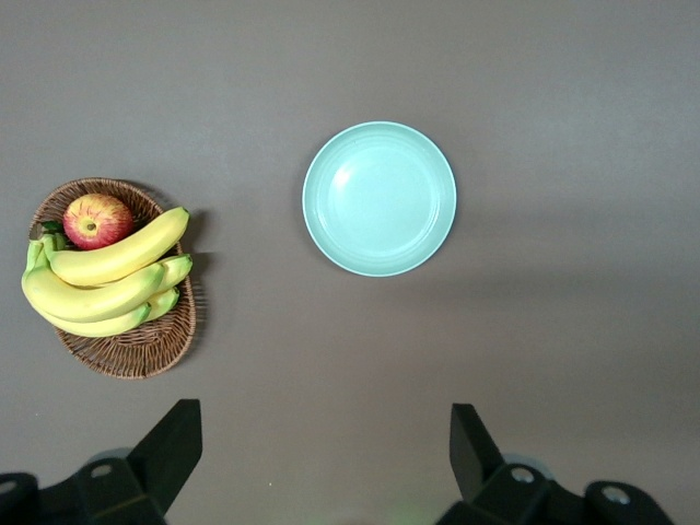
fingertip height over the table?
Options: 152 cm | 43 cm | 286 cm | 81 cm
43 cm
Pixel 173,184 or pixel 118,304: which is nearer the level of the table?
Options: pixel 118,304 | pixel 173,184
pixel 173,184
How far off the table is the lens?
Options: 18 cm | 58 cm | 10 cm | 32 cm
58 cm
